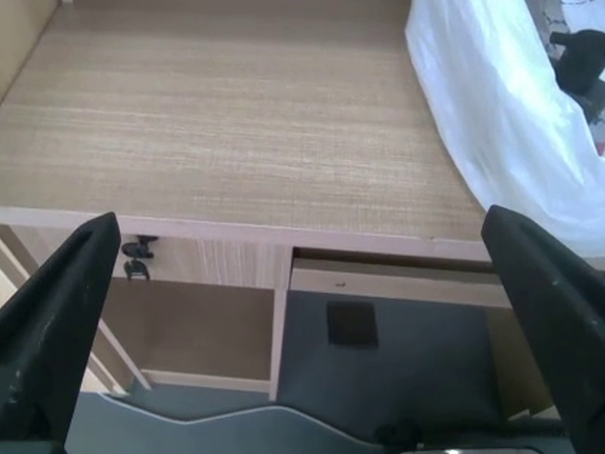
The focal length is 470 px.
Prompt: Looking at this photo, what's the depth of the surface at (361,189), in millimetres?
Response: Its depth is about 438 millimetres.

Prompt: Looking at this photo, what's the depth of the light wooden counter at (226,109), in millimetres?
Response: Its depth is about 479 millimetres.

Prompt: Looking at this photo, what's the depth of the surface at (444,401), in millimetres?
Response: Its depth is about 1034 millimetres.

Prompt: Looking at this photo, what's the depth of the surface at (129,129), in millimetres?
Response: Its depth is about 449 millimetres.

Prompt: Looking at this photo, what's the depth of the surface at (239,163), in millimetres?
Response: Its depth is about 439 millimetres.

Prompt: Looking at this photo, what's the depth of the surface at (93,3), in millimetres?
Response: Its depth is about 566 millimetres.

